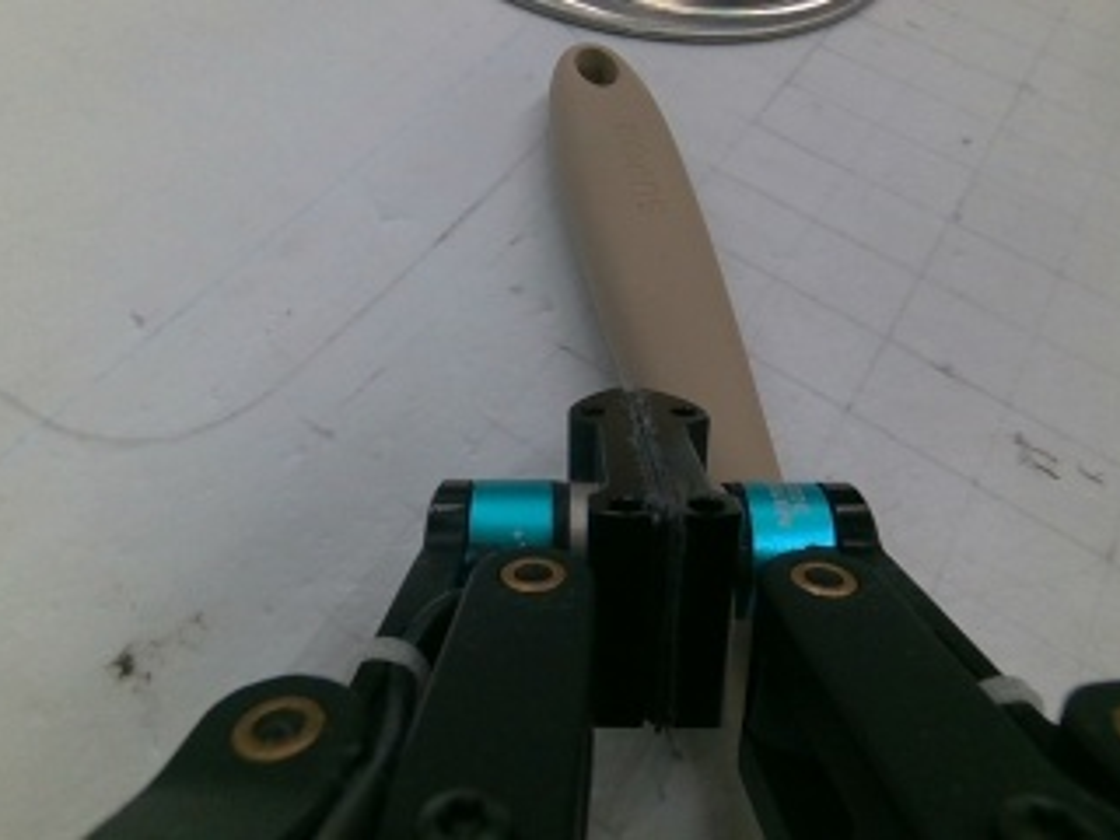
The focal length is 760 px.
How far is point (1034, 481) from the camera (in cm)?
13.0
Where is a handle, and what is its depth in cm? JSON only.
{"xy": [638, 194], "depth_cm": 12.4}
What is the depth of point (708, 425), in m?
0.09
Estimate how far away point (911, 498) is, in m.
0.13
